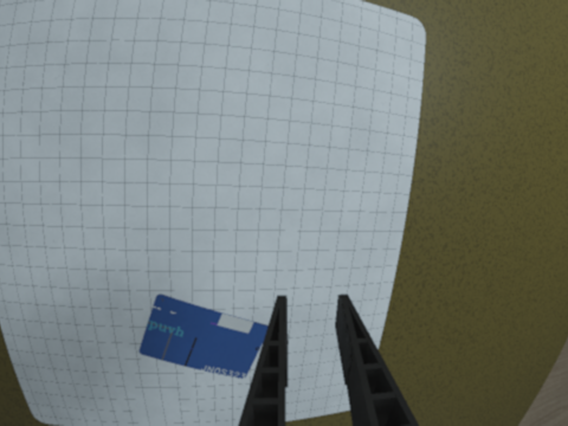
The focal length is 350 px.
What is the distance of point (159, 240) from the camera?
21.2cm

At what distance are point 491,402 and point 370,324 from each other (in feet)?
1.011

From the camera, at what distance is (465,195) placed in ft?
0.886

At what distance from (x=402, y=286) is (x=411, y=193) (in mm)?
79

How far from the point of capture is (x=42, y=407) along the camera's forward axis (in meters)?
0.214

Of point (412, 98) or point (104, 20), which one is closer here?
point (104, 20)

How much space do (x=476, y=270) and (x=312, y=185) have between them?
19.3 cm

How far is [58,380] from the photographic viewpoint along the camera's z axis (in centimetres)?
21.3

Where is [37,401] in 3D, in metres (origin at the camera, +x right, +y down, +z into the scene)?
(-0.209, 0.159, 0.212)

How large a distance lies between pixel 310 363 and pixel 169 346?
115 mm

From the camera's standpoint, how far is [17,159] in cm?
17.3

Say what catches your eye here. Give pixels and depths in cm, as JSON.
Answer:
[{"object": "card", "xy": [201, 337], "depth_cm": 23.5}]

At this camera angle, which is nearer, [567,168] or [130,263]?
[130,263]

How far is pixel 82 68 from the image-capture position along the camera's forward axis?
0.566 ft

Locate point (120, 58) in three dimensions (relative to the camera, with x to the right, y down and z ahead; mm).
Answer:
(-98, -92, 178)

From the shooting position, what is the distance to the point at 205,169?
209mm

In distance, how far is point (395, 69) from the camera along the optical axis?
0.738 ft
